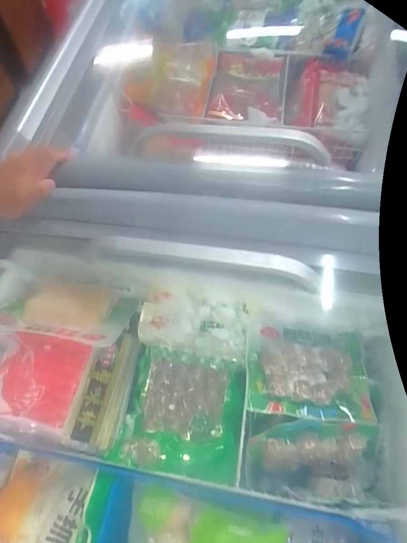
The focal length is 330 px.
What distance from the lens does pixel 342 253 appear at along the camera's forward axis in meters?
0.444

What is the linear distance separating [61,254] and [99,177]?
0.151 metres

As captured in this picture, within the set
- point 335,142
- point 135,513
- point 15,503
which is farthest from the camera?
point 335,142

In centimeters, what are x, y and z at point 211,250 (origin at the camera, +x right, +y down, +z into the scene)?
(1.0, -2.6, 41.3)

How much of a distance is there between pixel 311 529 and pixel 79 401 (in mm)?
416

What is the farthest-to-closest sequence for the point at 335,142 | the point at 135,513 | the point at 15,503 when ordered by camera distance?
the point at 335,142, the point at 15,503, the point at 135,513

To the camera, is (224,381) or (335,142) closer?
(224,381)

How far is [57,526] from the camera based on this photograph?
0.501 meters

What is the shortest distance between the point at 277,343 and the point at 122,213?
319mm

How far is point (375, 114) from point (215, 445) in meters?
0.818

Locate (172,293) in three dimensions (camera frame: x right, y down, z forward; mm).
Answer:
(-55, 39, 584)

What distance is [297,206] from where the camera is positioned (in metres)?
0.437

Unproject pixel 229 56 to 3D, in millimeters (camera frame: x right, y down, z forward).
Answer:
(76, -630, 973)

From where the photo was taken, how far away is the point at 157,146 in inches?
22.07

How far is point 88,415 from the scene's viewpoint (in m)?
0.471

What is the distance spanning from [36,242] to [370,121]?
813 mm

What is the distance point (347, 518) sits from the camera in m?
0.466

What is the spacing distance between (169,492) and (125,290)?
0.331 metres

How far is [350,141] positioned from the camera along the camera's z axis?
2.778ft

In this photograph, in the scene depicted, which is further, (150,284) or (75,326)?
(150,284)

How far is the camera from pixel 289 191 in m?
0.453

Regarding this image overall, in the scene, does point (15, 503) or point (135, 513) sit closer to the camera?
point (135, 513)

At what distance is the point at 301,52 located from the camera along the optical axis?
3.297 ft
